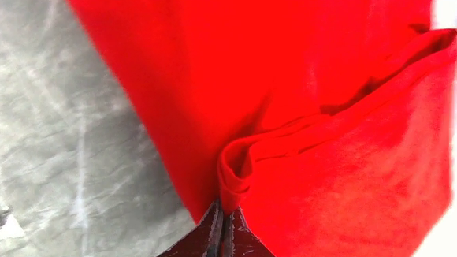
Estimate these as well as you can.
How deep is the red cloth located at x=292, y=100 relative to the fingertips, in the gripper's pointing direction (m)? Around 0.05 meters forward.
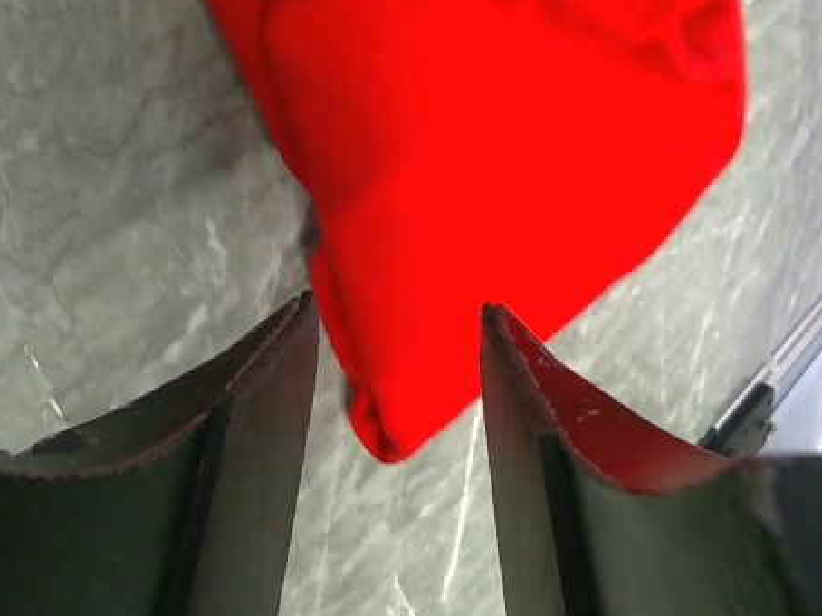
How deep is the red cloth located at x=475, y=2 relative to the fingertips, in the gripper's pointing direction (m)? Around 0.09 meters forward.
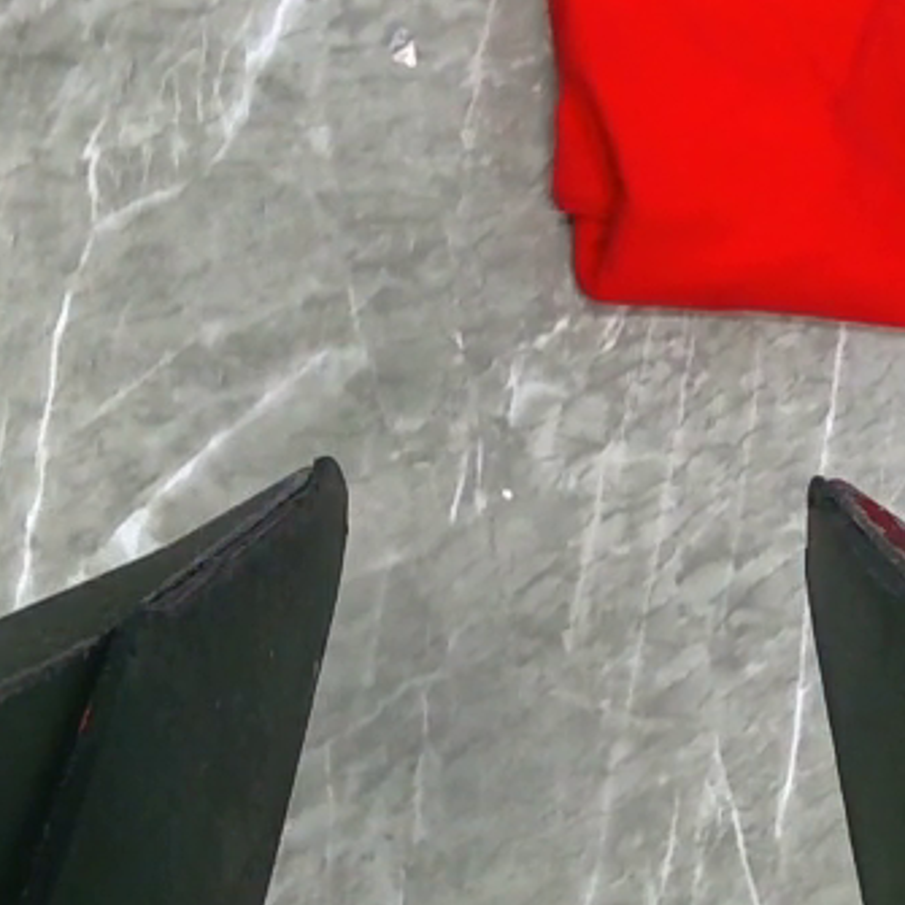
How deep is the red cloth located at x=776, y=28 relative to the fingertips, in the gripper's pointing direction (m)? Around 0.29 meters forward.
